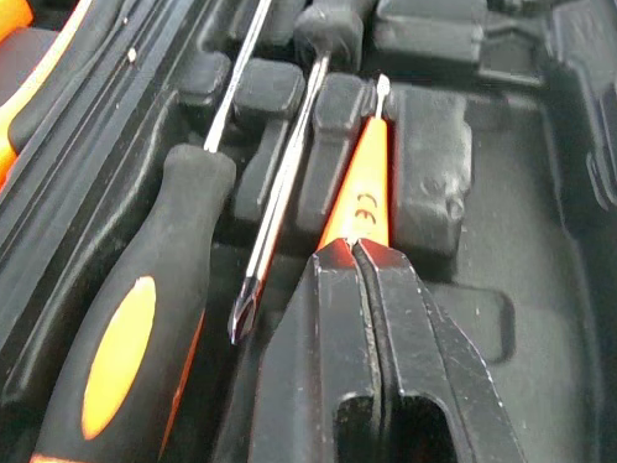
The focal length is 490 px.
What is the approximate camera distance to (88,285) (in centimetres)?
11.0

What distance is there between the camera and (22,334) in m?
0.099

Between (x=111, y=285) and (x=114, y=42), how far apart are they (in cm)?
7.7

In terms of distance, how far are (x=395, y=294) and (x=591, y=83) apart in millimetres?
92

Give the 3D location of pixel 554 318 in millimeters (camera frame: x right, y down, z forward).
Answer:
(62, 22, 122)

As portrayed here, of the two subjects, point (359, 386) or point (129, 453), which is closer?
point (359, 386)

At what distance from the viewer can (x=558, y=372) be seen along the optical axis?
115mm

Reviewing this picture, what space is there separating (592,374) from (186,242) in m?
0.100

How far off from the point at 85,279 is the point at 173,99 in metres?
0.057

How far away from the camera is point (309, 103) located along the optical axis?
140mm

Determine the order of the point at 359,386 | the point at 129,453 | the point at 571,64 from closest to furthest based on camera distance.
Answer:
the point at 359,386 → the point at 129,453 → the point at 571,64

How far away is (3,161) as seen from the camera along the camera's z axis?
0.121 meters

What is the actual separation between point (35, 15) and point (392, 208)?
142 mm

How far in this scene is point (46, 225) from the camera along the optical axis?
0.109 metres

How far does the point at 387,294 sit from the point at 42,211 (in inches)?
3.16

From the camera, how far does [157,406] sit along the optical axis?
95mm

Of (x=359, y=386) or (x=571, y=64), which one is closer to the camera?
(x=359, y=386)

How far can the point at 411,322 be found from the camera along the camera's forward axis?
0.090 metres

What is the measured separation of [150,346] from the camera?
0.098 metres

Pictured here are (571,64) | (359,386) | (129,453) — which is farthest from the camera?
(571,64)

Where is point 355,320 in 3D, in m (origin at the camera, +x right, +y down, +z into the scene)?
(0.008, 0.016, 0.087)

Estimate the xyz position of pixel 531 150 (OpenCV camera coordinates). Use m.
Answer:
(0.069, -0.025, 0.150)
